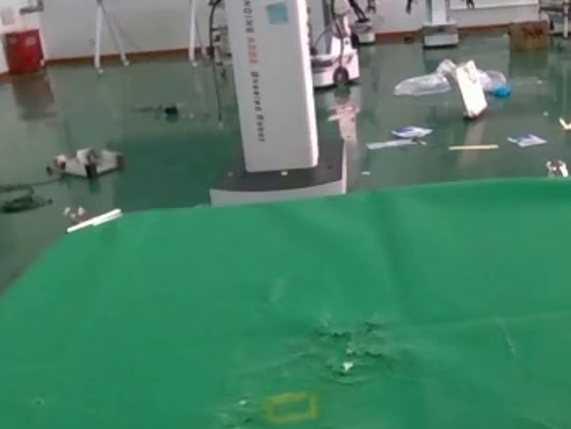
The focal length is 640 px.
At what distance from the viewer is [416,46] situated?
6237mm

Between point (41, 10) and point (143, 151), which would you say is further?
point (41, 10)

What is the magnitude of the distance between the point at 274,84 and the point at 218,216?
167.6 cm

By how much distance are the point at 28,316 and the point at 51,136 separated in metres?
4.292

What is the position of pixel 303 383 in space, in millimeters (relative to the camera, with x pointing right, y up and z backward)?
(14, -124, -482)

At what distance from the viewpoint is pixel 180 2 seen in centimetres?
638.5

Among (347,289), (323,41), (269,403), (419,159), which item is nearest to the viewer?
(269,403)

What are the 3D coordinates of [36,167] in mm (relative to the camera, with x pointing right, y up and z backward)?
(-1458, 281, -3947)

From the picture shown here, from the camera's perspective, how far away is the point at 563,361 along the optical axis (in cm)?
45.7

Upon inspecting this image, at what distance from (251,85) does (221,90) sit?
2.986m

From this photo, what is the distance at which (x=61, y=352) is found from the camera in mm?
567

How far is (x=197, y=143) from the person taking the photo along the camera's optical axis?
13.538 feet

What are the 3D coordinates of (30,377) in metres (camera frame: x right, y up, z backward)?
(-0.200, -0.128, -0.536)

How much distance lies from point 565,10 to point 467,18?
101.3cm

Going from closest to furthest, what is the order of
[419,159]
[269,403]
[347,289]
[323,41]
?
[269,403], [347,289], [419,159], [323,41]

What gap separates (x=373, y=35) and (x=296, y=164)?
163.32 inches

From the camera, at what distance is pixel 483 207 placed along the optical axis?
736 millimetres

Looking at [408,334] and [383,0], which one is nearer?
[408,334]

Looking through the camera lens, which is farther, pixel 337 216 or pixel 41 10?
pixel 41 10

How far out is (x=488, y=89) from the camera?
448.6 cm

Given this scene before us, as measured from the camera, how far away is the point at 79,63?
22.733 ft

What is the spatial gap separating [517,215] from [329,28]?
3.841 metres

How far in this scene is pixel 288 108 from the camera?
243.5 centimetres
